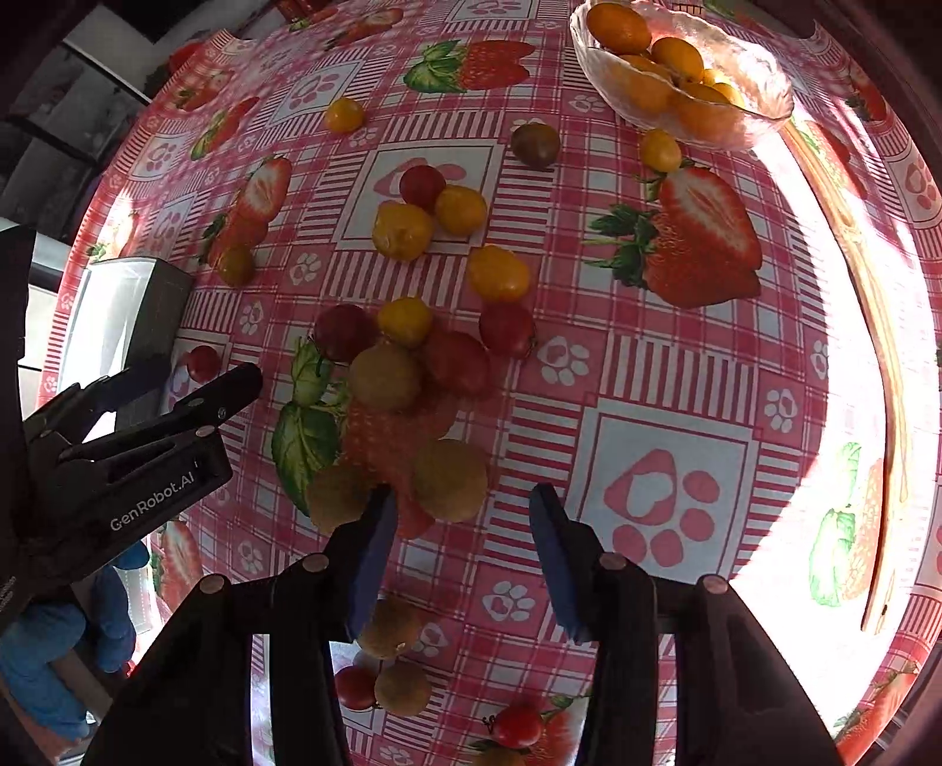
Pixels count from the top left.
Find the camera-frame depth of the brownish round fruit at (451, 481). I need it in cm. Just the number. 11
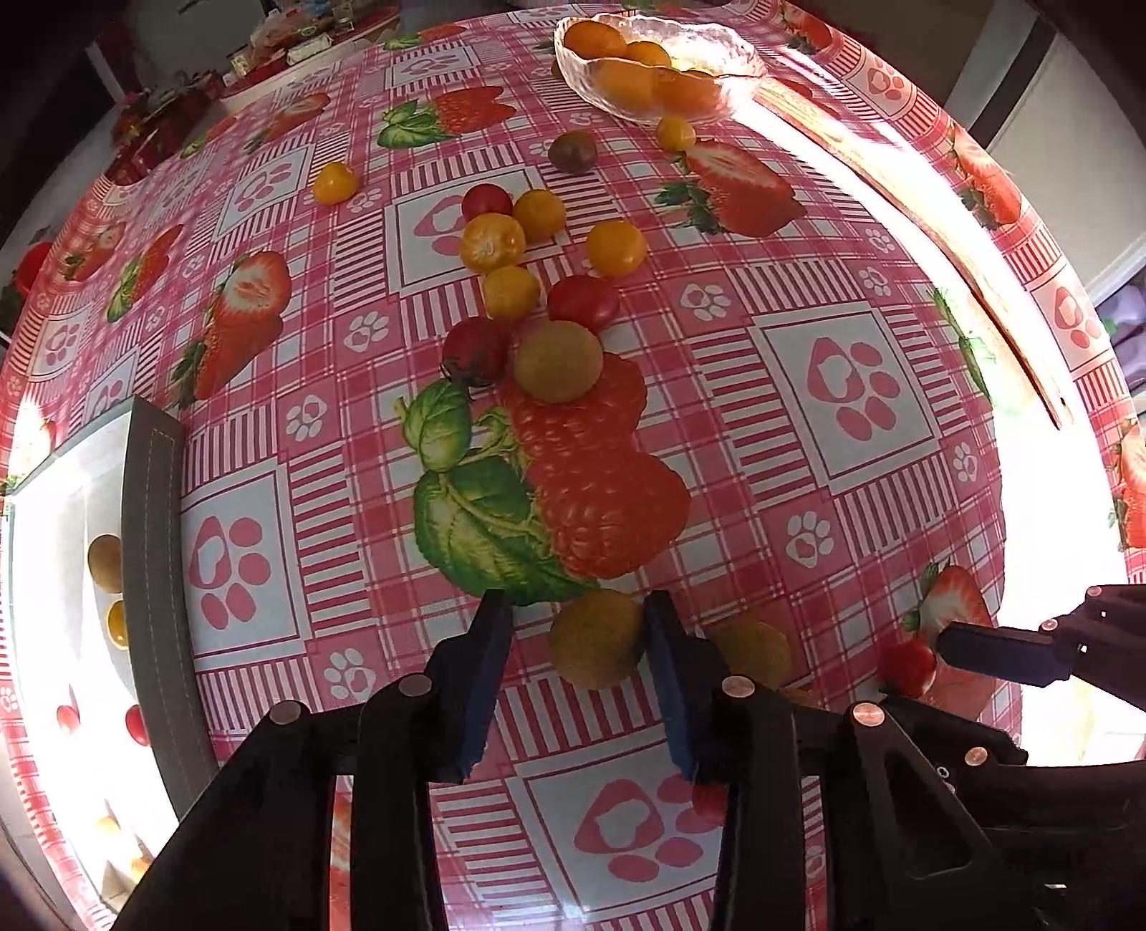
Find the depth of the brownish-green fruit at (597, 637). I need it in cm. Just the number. 11
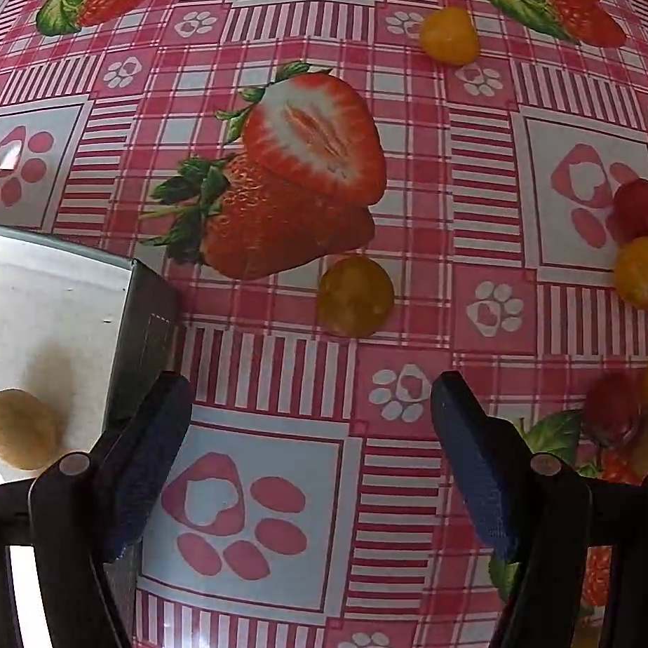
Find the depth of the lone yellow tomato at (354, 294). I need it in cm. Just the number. 12
